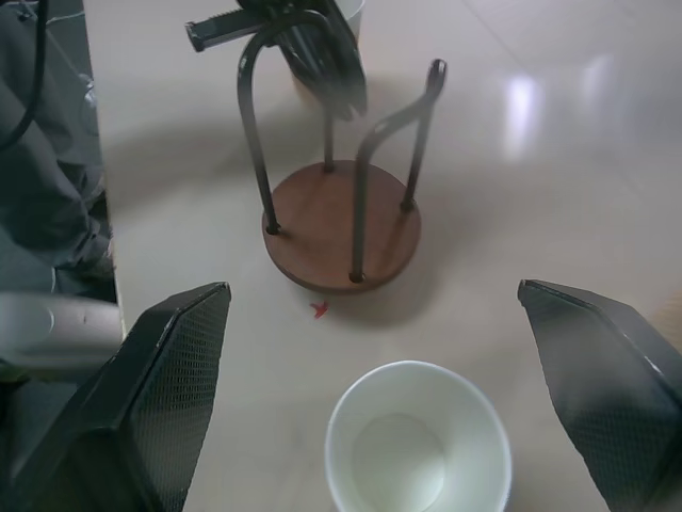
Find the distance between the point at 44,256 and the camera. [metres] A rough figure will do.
about 1.00m
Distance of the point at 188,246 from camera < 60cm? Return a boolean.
true
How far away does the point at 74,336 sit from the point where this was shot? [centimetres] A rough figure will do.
about 41cm
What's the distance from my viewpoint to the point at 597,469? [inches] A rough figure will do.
about 3in
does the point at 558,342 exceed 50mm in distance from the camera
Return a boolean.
true
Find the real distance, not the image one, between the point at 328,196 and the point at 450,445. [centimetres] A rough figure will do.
about 17cm
